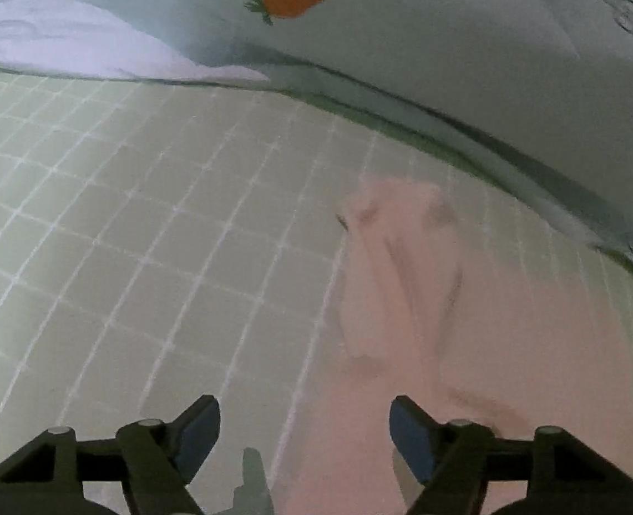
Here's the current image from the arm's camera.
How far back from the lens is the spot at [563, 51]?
247 millimeters
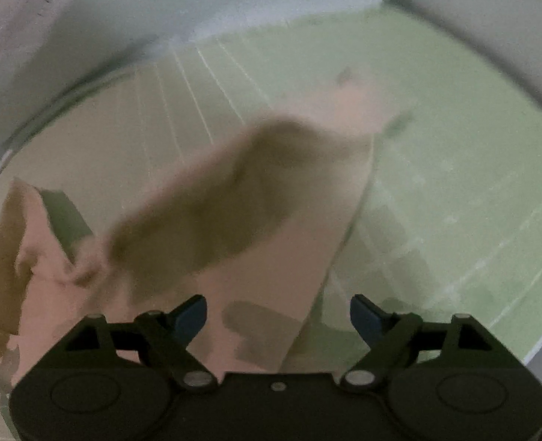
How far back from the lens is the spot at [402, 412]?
40 millimeters
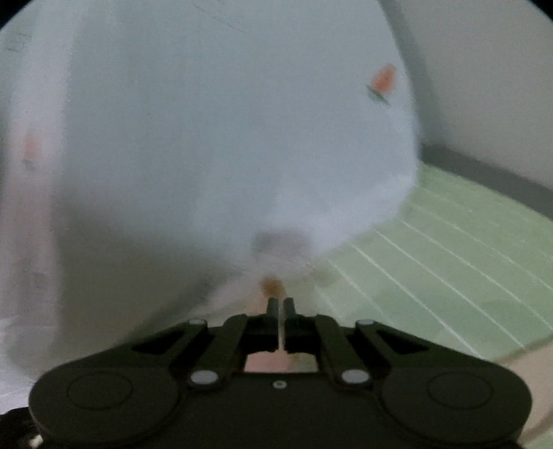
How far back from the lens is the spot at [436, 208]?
309 millimeters
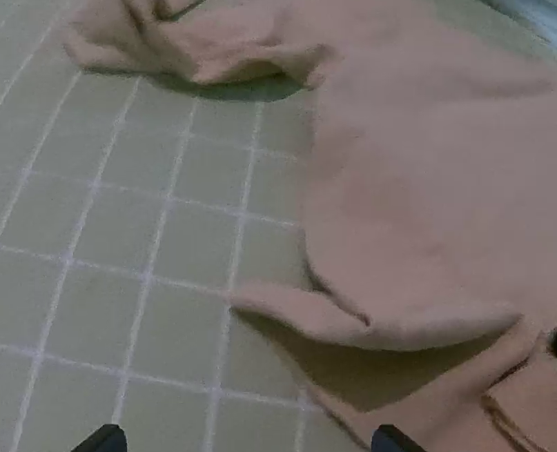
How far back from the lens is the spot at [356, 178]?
289 millimeters
